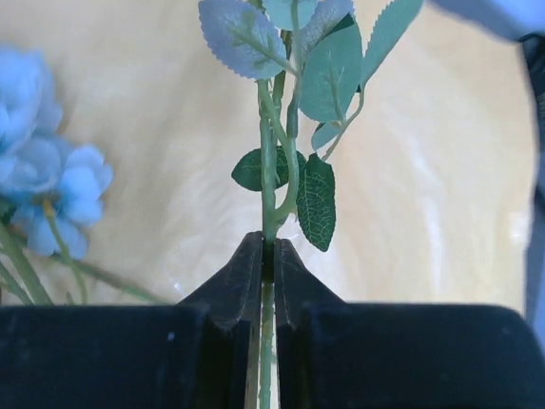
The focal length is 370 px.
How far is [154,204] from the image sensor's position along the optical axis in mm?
238

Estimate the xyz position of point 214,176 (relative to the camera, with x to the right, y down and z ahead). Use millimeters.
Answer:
(-40, -19, 255)

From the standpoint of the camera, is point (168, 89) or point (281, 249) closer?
point (281, 249)

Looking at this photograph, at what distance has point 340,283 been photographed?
0.957ft

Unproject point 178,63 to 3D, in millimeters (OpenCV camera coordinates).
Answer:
(-63, -95, 249)

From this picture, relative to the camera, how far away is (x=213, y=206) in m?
0.253

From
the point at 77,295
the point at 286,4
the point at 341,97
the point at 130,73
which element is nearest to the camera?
the point at 286,4

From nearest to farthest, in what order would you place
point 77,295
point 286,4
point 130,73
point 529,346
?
point 529,346 < point 286,4 < point 77,295 < point 130,73

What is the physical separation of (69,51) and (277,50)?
174 mm

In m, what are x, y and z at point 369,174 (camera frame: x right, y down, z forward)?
(0.080, -0.025, 0.308)

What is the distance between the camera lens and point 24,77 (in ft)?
0.537

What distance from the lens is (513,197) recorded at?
372 millimetres

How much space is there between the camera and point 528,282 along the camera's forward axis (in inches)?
16.13

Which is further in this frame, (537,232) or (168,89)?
(537,232)

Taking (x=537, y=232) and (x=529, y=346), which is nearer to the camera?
(x=529, y=346)

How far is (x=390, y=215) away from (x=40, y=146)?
0.256 metres

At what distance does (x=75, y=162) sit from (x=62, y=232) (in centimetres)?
3.9

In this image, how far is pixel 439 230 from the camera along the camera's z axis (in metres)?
0.338

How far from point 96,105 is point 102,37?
4.3cm

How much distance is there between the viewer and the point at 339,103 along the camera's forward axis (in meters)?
0.130

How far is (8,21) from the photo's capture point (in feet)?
0.685

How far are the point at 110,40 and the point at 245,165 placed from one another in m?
0.156

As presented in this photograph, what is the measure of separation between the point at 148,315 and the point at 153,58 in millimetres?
243
